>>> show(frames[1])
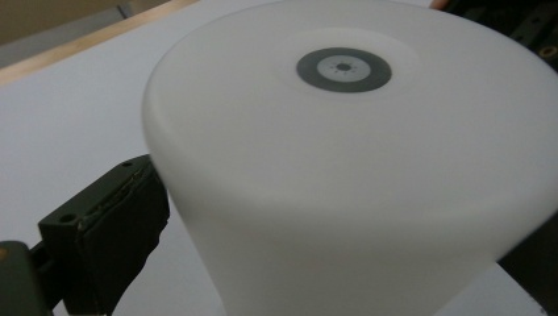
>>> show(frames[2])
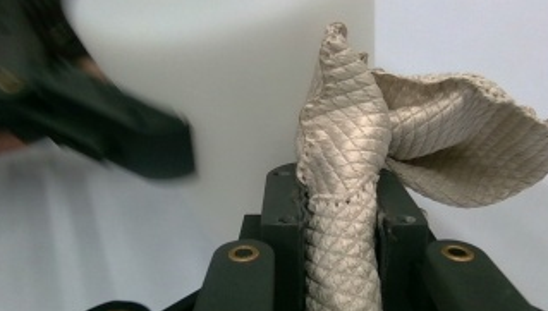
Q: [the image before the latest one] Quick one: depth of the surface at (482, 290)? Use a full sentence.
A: The surface at (482, 290) appears at a camera distance of 14.3 cm.
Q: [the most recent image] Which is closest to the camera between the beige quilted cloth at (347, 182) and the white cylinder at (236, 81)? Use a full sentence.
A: Depth-wise, of the beige quilted cloth at (347, 182) and the white cylinder at (236, 81), the nearer is the beige quilted cloth.
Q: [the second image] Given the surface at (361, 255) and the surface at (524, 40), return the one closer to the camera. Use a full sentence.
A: For the surface at (361, 255) versus the surface at (524, 40), closer to the camera is the surface at (361, 255).
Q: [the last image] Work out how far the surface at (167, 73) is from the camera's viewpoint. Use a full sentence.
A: The distance between the lens and the surface at (167, 73) is 10.2 cm.
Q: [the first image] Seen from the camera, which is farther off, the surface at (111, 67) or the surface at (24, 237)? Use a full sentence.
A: Ranking the surface at (111, 67) and the surface at (24, 237) by depth, the farther comes out as the surface at (111, 67).
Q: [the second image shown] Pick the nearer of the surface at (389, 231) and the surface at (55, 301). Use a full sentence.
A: Weighing the surface at (389, 231) against the surface at (55, 301) for camera distance, the nearer is the surface at (389, 231).
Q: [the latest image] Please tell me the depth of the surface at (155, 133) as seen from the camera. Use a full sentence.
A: From where the picture was taken, the surface at (155, 133) is about 10.0 cm away.
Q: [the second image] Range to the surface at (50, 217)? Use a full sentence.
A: In camera coordinates, the surface at (50, 217) has a depth of 22.4 cm.
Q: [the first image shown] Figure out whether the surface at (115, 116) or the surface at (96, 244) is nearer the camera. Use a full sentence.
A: Of the surface at (96, 244) and the surface at (115, 116), the one in front from the camera's view is the surface at (96, 244).
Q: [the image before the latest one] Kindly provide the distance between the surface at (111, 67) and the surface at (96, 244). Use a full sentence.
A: The distance from the surface at (111, 67) to the surface at (96, 244) is 30.3 cm.
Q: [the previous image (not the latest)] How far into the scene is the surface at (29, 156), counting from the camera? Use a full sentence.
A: Relative to the camera, the surface at (29, 156) sits at a depth of 21.7 cm.
